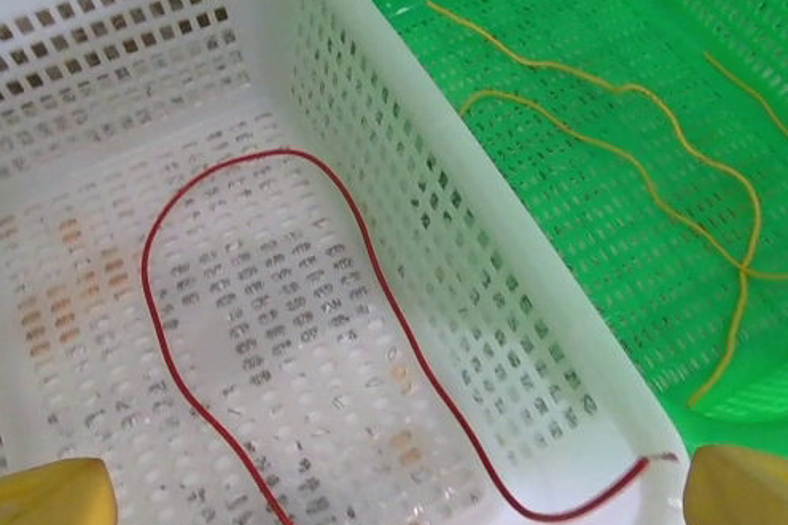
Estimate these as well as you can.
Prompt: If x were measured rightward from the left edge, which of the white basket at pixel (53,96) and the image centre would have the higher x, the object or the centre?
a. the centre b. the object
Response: a.

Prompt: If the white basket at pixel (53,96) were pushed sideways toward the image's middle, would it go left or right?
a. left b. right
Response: b.

